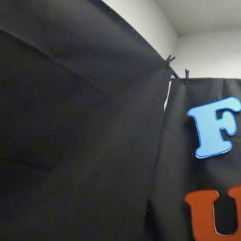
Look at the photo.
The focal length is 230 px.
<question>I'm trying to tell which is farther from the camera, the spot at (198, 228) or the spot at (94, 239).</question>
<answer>The spot at (198, 228).</answer>
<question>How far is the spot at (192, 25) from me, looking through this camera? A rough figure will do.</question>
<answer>~201 cm.</answer>
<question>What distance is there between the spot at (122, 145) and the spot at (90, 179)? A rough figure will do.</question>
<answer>~21 cm.</answer>
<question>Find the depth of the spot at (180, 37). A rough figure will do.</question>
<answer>~213 cm.</answer>
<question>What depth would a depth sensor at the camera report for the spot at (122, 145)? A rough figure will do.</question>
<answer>~84 cm.</answer>
